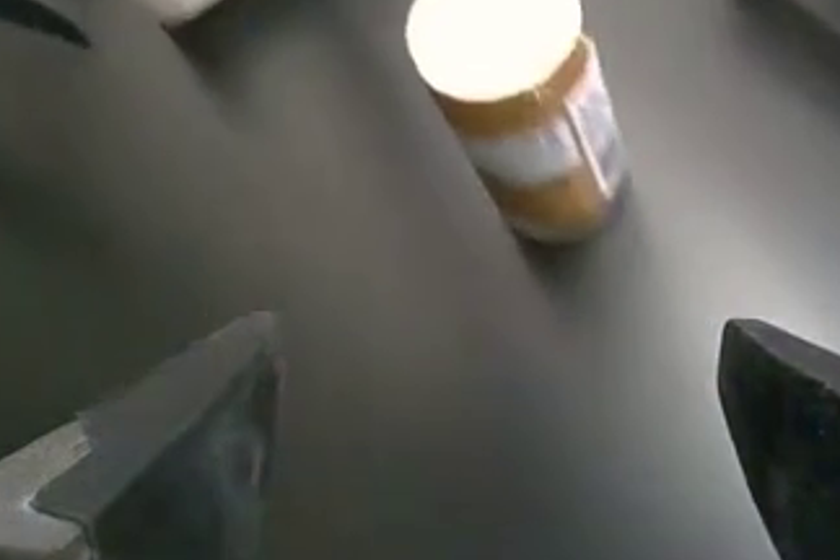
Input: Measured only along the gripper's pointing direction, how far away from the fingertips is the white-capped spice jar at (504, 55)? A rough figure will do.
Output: approximately 17 cm
